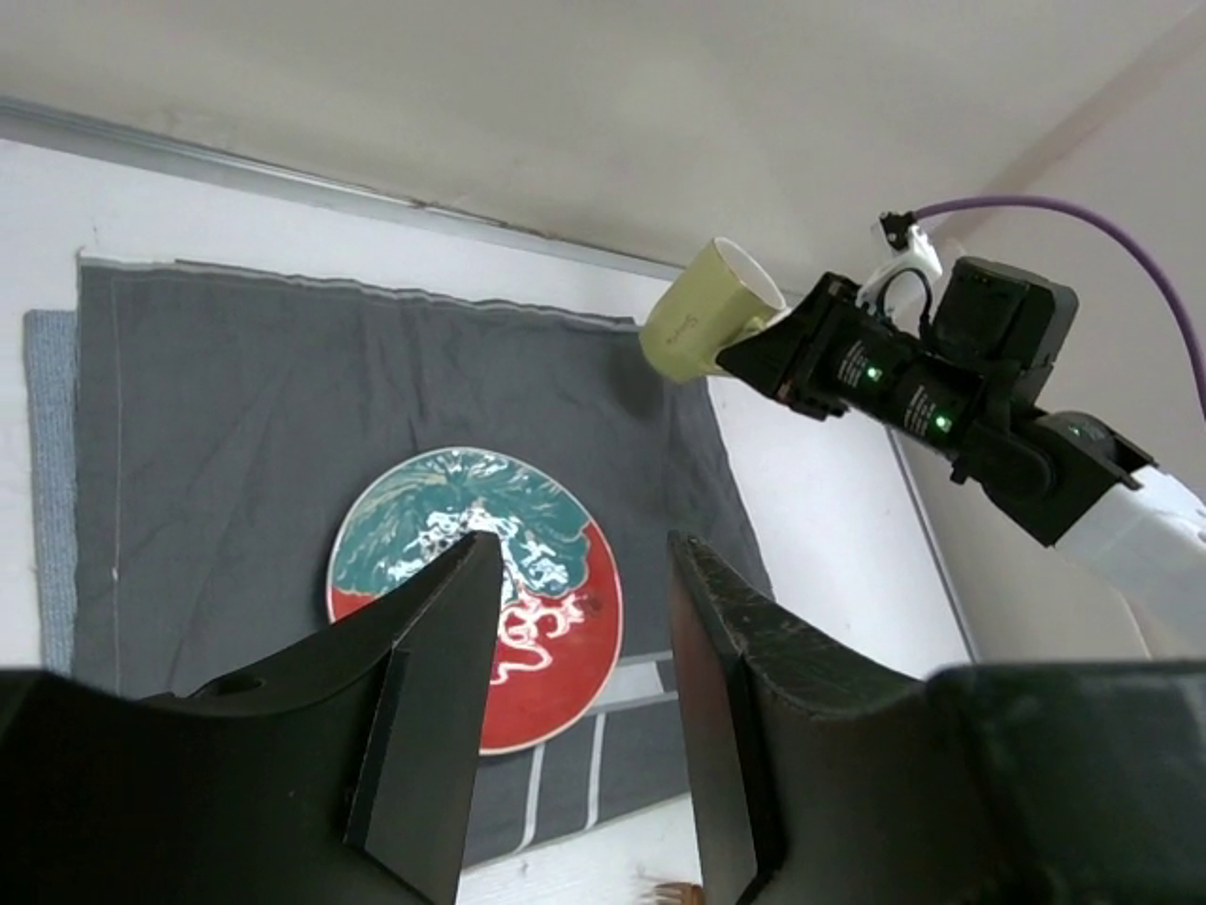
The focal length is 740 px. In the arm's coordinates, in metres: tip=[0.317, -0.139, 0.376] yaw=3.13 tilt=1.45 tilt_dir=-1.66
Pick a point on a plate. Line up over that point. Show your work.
Plate: pixel (562, 602)
Where the gripper would land: (276, 777)
Error right in the image ≈ 0.172 m
Error up in the image ≈ 0.132 m
Image right, in the arm's axes = (cos(yaw), sin(yaw)) = (cos(3.13), sin(3.13)) = (-1.000, 0.012)
Image up, in the arm's axes = (-sin(yaw), cos(yaw)) = (-0.012, -1.000)
Move = error right × image right + error up × image up = 0.172 × (-1.000, 0.012) + 0.132 × (-0.012, -1.000) = (-0.174, -0.130) m
Goal = tip + move = (0.317, -0.139) + (-0.174, -0.130) = (0.143, -0.269) m
Distance to move = √((-0.174)² + (-0.130)²) = 0.217 m
Lined up before moving (within 0.02 m)? 0.217 ≥ 0.02, so no
